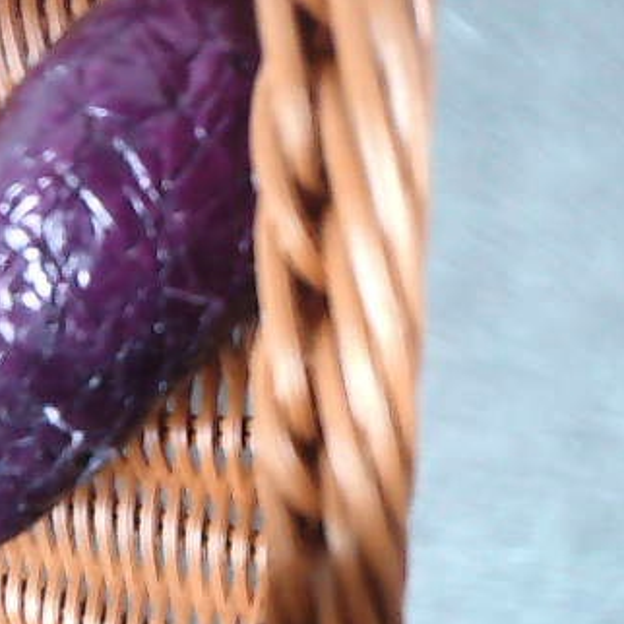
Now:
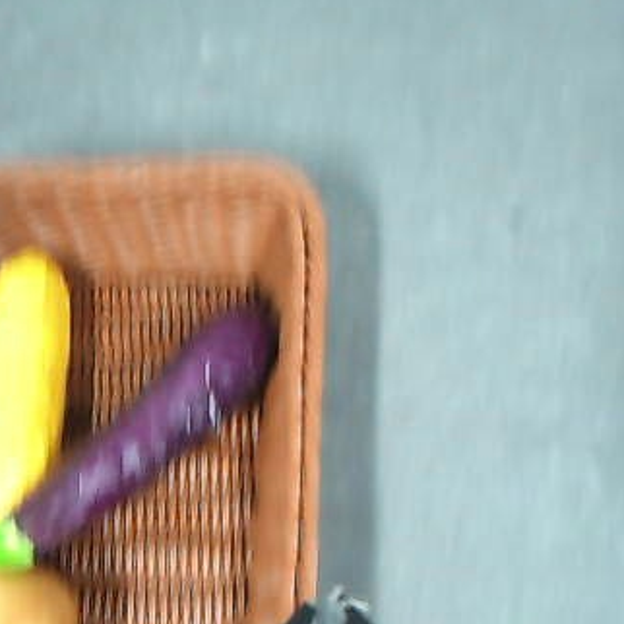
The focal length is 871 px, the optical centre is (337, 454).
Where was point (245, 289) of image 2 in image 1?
out of view
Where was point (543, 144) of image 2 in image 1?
out of view
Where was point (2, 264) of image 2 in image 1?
out of view
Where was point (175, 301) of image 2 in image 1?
out of view
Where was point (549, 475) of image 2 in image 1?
out of view
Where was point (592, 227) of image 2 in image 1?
out of view
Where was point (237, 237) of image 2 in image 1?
out of view
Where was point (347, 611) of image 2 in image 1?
on the gripper
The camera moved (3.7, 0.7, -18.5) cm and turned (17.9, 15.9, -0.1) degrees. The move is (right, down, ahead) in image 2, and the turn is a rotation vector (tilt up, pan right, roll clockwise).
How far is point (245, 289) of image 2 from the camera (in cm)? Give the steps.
Same point in image 1: out of view, so can't triangulate
Depth by eye ≈ 43.4 cm
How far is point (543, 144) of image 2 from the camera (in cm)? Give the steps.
Same point in image 1: out of view, so can't triangulate
Depth by eye ≈ 45.5 cm
